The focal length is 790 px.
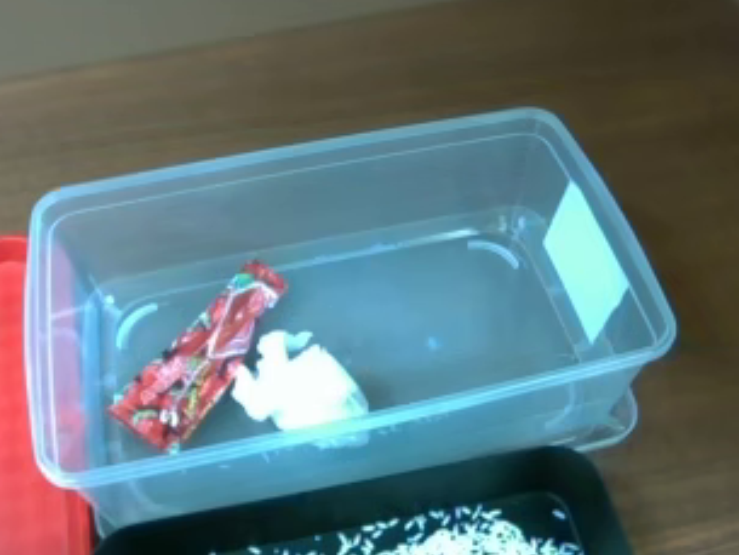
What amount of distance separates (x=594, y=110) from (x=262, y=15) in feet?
0.950

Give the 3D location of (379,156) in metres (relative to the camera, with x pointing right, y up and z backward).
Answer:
(0.006, 0.072, -0.473)

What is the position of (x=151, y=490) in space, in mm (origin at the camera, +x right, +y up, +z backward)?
(-103, -101, -368)

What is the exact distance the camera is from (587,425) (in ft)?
1.468

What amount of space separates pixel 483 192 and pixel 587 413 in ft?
0.545

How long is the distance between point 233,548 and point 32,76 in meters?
0.448

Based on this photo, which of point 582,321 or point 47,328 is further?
point 582,321

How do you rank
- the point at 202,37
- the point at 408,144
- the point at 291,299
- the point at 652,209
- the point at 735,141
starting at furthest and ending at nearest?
the point at 202,37 → the point at 735,141 → the point at 652,209 → the point at 291,299 → the point at 408,144

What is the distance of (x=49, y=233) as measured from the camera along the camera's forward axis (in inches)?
16.80

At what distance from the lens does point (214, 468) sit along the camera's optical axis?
0.363 meters

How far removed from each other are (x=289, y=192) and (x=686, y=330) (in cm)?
27.2

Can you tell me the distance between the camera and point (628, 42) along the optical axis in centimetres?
69.5

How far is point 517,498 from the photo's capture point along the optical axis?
43.8 cm

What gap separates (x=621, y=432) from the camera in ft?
1.509

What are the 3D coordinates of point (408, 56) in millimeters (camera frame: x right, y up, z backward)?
(33, 186, -677)

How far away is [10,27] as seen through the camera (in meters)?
0.625

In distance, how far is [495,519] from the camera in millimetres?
431

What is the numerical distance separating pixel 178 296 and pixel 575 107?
35.1cm

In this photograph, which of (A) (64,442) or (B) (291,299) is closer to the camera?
(A) (64,442)

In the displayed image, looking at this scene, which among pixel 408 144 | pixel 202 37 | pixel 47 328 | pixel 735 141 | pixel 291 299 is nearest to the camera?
pixel 47 328

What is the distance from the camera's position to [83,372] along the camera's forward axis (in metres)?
0.440

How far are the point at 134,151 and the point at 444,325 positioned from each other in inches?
11.09
